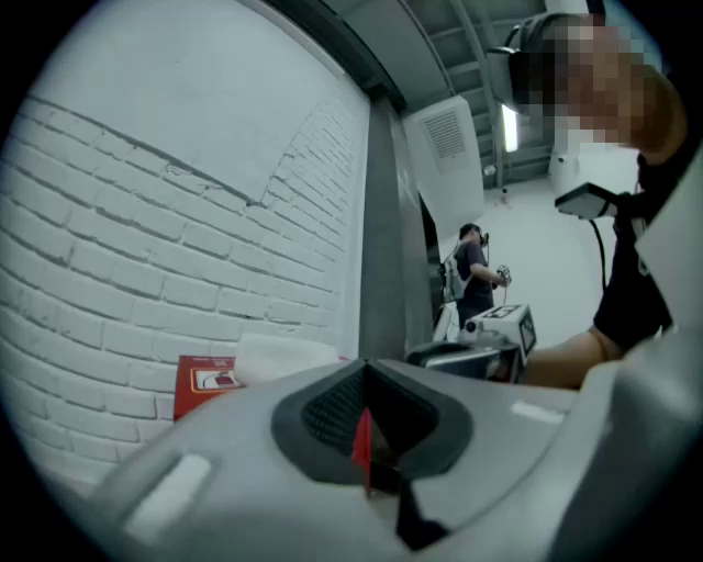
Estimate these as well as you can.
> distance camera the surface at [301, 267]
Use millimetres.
I'd say 521 millimetres.
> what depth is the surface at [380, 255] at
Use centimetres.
About 67.5 centimetres from the camera.
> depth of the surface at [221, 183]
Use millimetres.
Close to 330 millimetres.
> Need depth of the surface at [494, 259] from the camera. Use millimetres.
It's 2209 millimetres away.
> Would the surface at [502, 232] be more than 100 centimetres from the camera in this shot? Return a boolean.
True
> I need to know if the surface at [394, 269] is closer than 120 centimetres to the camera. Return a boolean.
True
